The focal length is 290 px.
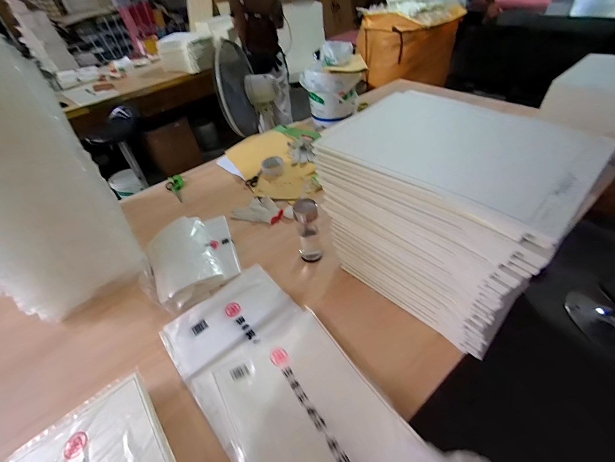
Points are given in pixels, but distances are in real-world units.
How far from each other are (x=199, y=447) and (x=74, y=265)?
1.820 ft

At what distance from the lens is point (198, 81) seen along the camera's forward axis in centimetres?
229.5

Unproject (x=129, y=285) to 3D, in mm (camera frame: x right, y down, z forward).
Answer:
(-513, 158, 831)

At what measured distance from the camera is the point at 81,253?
750 millimetres

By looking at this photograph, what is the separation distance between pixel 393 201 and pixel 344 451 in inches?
16.36

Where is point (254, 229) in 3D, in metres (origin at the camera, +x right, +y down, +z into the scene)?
(-0.176, -0.004, 0.954)

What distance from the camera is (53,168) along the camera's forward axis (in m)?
0.611

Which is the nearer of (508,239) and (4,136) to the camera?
(508,239)

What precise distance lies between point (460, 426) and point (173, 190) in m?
1.344

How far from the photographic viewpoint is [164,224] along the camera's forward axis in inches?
40.57

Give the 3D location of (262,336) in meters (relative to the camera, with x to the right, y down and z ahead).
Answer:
(-0.108, 0.250, 0.685)

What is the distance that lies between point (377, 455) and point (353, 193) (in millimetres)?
432

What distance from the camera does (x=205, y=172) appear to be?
48.33 inches

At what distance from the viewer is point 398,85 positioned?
158.6 centimetres

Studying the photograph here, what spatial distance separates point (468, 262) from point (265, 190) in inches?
30.84

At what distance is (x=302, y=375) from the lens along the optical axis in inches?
23.48

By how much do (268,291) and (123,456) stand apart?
1.359ft

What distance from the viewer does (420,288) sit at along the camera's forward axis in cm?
57.9

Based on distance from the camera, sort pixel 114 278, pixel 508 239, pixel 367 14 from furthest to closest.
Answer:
pixel 367 14 > pixel 114 278 > pixel 508 239

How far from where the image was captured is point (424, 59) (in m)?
1.919

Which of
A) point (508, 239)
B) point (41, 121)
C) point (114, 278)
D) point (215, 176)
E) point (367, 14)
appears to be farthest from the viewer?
point (367, 14)

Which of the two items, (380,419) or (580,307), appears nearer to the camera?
(380,419)

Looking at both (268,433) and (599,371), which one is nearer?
(268,433)
